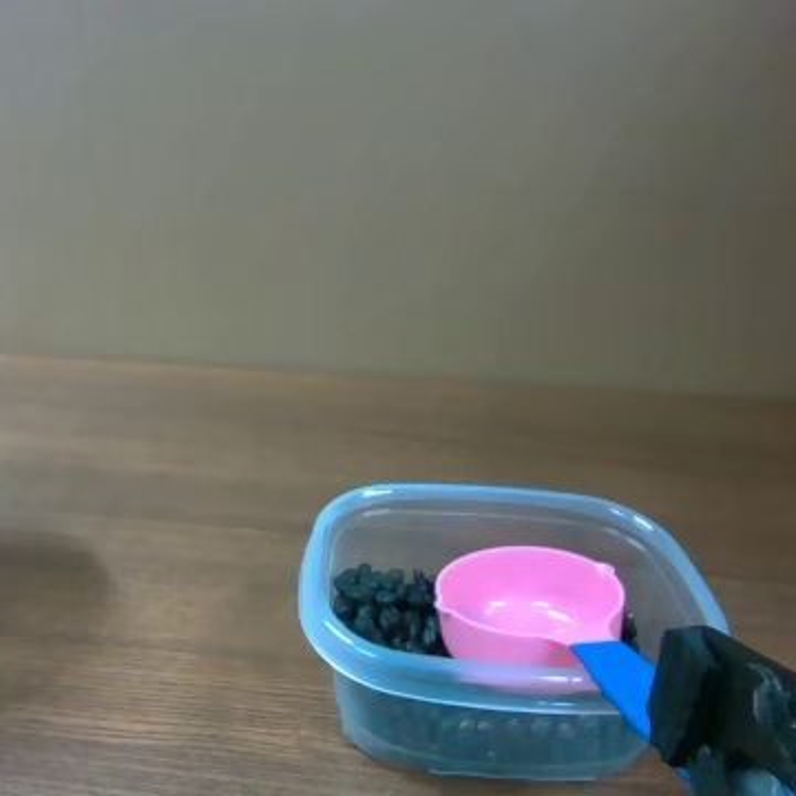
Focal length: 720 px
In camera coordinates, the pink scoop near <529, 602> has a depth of 31 cm.
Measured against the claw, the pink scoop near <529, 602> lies right.
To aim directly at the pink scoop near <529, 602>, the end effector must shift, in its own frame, down.
